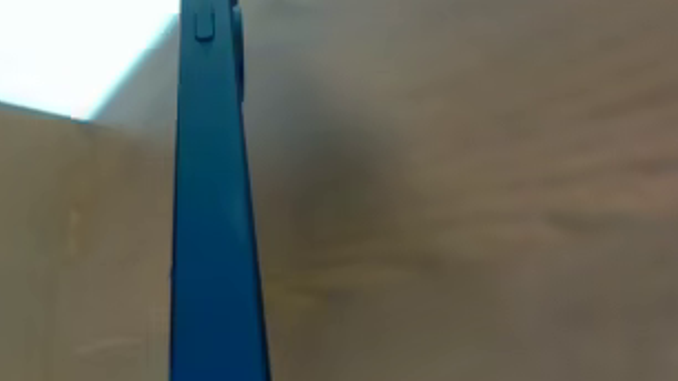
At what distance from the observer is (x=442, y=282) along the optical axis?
1.238 feet

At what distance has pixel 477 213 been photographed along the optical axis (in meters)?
0.369

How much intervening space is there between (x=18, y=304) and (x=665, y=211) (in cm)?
77.4

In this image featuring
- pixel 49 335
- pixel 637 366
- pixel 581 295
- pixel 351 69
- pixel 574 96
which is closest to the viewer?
pixel 637 366

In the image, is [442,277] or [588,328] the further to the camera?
[442,277]

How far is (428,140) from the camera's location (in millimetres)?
409

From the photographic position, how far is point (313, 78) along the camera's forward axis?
51.9 centimetres

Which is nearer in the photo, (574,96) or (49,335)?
(574,96)

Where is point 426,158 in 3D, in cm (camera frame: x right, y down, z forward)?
(4.5, -1.7, 40.7)

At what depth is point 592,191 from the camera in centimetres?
32.1

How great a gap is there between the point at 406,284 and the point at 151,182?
403 millimetres

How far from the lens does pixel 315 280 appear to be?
0.464 meters

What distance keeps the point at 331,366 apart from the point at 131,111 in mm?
500

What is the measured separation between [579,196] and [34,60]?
0.701m

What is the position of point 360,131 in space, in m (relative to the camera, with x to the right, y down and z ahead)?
(0.011, -0.036, 0.461)

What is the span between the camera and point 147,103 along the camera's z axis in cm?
78.5

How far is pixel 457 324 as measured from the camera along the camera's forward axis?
0.363 m

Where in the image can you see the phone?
(213,235)
